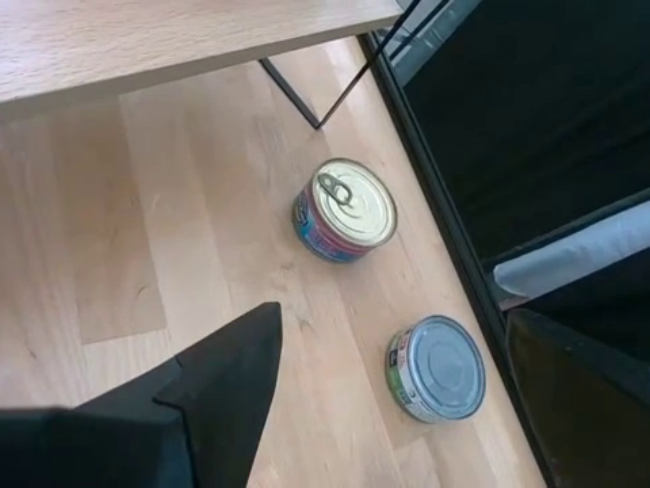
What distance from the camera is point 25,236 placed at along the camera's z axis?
0.892 ft

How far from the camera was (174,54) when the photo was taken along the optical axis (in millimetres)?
196

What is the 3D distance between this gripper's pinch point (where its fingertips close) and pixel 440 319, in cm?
27.0

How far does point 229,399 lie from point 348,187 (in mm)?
308

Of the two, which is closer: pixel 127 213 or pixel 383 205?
pixel 127 213

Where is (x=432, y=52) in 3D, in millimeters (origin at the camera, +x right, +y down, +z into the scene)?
(371, -656, 1476)

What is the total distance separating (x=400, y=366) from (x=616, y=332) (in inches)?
41.58

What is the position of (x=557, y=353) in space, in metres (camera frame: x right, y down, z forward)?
(0.045, 0.021, 0.080)

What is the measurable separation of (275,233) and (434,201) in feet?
0.67

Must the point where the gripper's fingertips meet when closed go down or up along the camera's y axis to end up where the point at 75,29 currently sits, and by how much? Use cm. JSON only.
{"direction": "up", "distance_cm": 10.1}

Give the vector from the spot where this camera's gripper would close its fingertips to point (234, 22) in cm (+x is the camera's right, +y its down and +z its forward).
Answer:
(-6.4, -13.1, 11.9)

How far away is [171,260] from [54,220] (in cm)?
7.2

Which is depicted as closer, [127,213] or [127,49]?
[127,49]

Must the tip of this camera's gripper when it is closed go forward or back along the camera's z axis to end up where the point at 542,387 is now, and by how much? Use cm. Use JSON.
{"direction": "back", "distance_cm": 2.2}

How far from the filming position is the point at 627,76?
104.0 cm

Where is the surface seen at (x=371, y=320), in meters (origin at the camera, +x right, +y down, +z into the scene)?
(0.041, 0.065, 0.373)

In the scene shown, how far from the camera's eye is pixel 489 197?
138.6 centimetres

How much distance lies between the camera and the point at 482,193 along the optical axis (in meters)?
1.40

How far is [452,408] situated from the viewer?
1.086ft

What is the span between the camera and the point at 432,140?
152.3 centimetres

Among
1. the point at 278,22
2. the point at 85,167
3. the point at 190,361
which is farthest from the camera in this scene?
the point at 85,167

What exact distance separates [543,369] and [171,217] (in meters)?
0.29

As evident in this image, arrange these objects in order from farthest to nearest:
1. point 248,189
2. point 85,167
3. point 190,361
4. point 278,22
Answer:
point 248,189
point 85,167
point 278,22
point 190,361

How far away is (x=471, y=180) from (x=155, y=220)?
1282 millimetres

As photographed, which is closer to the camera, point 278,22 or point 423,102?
point 278,22

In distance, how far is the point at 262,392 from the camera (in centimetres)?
9.1

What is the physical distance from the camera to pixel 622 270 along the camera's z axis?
3.353 feet
